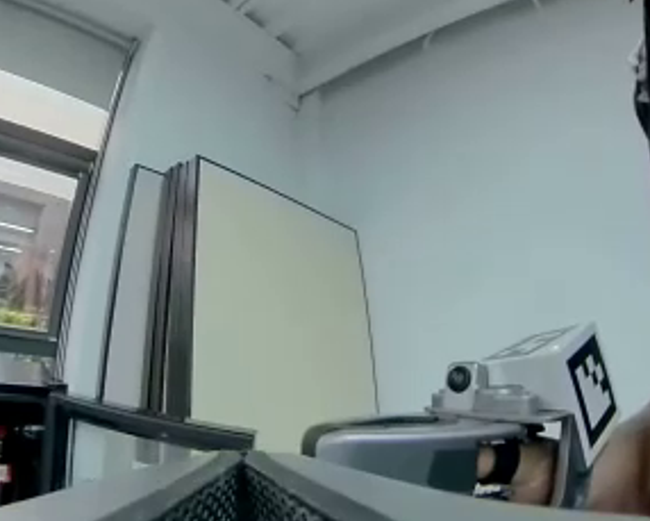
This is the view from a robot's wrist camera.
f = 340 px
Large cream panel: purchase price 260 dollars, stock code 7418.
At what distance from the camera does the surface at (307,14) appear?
167 centimeters
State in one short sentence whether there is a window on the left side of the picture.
Yes, there is a window on the left side.
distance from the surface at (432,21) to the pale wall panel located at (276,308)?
153 centimeters
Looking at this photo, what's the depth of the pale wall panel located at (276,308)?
109 centimeters
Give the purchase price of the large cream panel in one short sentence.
The large cream panel's purchase price is 260 dollars.
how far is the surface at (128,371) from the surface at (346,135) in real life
156 centimeters
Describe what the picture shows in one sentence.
Large flat panels lean against a pale wall beside a window, with a grey device carrying a small camera and a black-and-white marker in the foreground.
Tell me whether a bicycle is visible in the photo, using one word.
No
